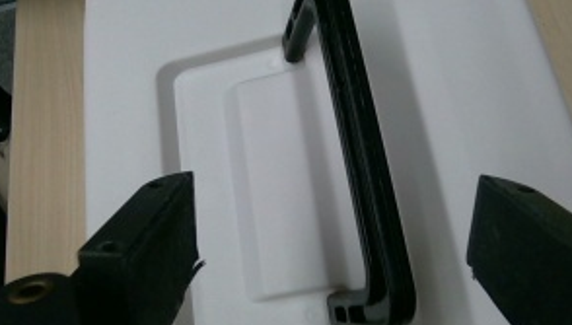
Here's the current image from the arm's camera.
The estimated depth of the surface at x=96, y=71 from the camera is 17.5 centimetres.
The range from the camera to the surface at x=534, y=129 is 13.6 centimetres.
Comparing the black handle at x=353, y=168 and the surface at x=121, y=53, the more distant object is the surface at x=121, y=53.
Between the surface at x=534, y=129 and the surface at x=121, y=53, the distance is 15.7 centimetres.
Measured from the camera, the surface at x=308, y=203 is 14.5 centimetres away.
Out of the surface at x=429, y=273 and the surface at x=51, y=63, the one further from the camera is the surface at x=51, y=63.
